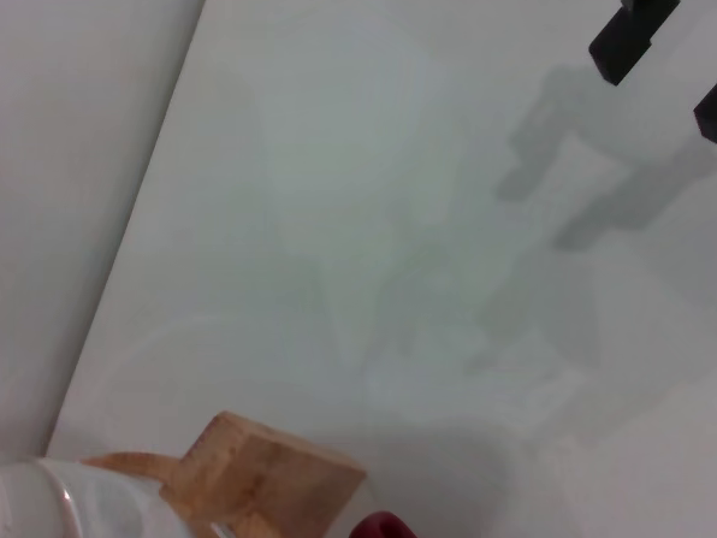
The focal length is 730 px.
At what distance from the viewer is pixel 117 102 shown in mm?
437

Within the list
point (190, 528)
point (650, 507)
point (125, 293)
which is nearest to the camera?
point (190, 528)

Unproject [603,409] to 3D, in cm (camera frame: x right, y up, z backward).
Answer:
(10.5, -6.1, -31.9)

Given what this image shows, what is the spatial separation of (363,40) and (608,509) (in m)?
0.278

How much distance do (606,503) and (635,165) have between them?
0.155m

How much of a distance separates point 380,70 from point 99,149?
0.169 metres

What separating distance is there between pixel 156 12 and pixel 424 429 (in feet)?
0.999

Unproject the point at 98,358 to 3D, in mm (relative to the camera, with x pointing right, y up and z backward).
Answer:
(-144, -49, -405)

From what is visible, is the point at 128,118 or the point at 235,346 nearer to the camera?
the point at 235,346

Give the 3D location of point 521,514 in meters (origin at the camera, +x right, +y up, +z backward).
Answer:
(0.069, -0.105, -0.316)

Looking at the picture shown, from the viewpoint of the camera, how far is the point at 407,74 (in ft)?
1.337

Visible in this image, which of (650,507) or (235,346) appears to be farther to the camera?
(235,346)

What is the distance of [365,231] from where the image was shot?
384 mm

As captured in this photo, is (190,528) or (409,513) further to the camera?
(409,513)

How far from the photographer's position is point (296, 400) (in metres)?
0.363

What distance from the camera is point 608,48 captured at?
0.254 m

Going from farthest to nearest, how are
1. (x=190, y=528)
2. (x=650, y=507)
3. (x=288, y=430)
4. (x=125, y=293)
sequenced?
1. (x=125, y=293)
2. (x=288, y=430)
3. (x=650, y=507)
4. (x=190, y=528)

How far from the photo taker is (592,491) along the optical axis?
0.310 metres

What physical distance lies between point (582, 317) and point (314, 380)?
0.131m

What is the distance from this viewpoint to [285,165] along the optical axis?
16.23 inches

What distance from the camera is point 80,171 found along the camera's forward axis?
41.6 centimetres

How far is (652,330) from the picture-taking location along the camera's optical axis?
1.063 ft

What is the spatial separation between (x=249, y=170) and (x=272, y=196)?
2.4 centimetres
